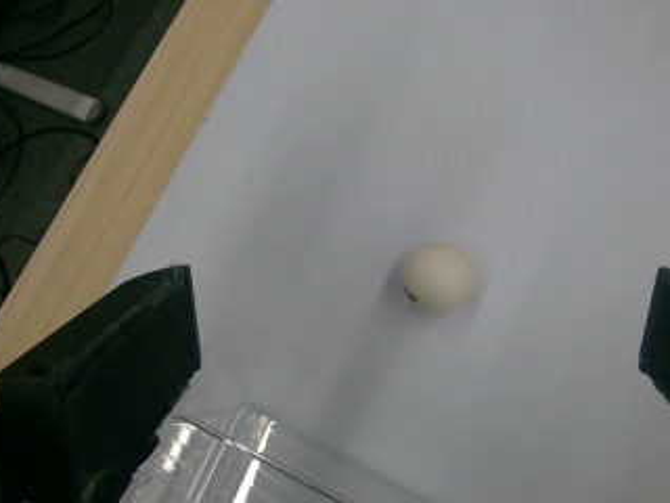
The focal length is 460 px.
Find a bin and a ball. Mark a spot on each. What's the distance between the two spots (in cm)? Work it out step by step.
Bin: at (239, 462), depth ≈ 27.9 cm
Ball: at (438, 277), depth ≈ 24.8 cm
Difference across the image ≈ 16.5 cm
Depth difference = 27.9 - 24.8 = 3.1 cm
Total distance = √(difference across the image² + depth difference²) = √(16.5² + 3.1²) = 16.8 cm
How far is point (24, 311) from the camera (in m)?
0.36
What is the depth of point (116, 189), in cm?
36.8
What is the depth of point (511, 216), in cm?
28.7
